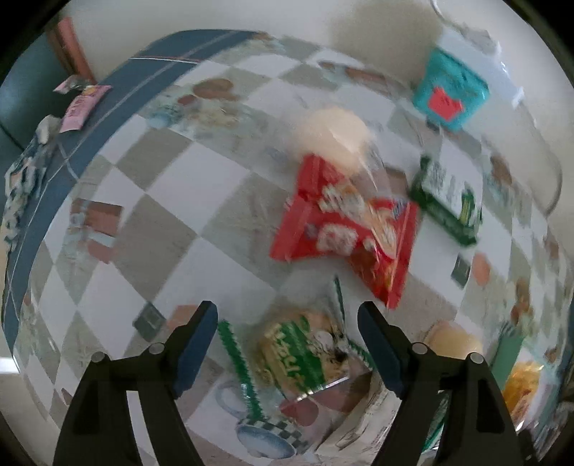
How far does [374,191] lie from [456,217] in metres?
0.069

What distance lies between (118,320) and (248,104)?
21.9 centimetres

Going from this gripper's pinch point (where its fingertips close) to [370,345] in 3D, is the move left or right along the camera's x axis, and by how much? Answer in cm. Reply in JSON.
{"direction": "right", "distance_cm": 3.9}

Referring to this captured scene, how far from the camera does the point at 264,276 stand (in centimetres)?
13.6

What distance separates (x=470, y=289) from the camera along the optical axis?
0.136 metres

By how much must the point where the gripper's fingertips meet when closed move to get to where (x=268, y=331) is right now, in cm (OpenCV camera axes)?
(-0.9, 1.0, -2.1)

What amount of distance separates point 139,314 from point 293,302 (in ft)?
0.356

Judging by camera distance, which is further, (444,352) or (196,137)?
(196,137)

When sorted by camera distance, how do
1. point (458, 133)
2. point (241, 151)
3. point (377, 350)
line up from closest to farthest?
1. point (377, 350)
2. point (241, 151)
3. point (458, 133)

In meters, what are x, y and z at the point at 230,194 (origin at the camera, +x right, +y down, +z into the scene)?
(-0.039, -0.037, 0.151)

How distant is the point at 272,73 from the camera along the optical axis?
199 millimetres

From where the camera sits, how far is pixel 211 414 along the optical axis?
10.8 centimetres

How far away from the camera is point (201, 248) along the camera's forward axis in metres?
0.140

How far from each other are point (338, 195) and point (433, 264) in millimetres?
99

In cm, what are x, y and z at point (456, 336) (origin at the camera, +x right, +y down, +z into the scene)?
(11.5, 6.1, 10.7)

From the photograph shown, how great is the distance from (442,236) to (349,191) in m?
0.104

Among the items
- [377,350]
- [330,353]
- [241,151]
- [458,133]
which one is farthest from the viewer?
[458,133]

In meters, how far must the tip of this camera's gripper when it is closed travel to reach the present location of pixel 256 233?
0.049

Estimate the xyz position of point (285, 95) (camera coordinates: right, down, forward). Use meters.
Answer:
(0.000, -0.153, 0.186)

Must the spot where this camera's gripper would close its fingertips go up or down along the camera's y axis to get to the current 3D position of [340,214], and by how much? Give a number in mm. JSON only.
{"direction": "up", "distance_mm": 51}

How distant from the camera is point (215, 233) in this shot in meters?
0.143

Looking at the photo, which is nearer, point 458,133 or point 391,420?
point 391,420

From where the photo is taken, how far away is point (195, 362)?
0.252 feet

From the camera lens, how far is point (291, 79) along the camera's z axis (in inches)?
7.73

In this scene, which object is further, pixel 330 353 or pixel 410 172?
pixel 410 172

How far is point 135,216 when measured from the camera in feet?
0.474

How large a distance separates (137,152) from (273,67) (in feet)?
0.606
